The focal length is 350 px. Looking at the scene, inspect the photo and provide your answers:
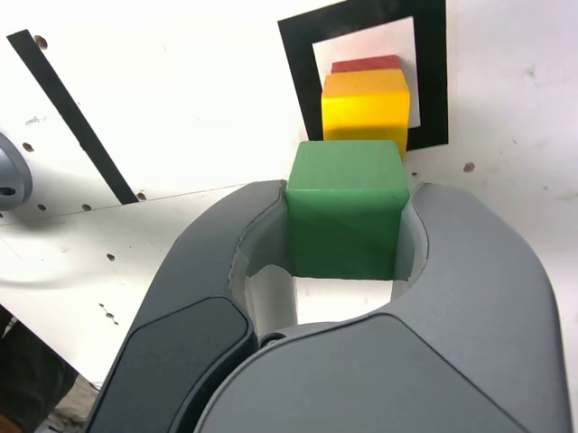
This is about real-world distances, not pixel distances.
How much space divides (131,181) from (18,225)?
0.532ft

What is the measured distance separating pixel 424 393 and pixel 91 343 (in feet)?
1.881

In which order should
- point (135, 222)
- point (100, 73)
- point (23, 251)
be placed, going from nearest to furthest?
point (100, 73) → point (135, 222) → point (23, 251)

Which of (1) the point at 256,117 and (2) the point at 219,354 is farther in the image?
(1) the point at 256,117

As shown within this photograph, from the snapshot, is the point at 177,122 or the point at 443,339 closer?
the point at 443,339

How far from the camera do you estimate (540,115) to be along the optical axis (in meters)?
0.230

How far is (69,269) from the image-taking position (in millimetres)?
407

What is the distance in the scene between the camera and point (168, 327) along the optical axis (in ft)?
0.232

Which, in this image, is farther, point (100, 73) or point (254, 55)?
point (100, 73)

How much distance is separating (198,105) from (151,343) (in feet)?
0.731

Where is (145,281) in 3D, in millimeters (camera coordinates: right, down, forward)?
(-160, 74, 401)

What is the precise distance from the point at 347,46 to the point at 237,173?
0.128 meters

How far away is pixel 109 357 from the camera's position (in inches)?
20.85

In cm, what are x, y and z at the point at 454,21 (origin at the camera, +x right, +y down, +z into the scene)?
(9.9, -11.5, 20.5)

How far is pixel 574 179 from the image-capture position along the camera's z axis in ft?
0.835

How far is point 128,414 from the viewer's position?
0.057m

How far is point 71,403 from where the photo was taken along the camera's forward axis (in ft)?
8.371

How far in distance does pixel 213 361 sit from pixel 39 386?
935 mm

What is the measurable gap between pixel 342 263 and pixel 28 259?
0.431 meters

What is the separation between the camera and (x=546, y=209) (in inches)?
10.71

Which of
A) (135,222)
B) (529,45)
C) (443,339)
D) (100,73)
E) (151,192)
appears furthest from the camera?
(135,222)

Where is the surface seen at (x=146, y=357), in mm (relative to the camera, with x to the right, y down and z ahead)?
(-26, 26, 66)

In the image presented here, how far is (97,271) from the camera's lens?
40.1 cm
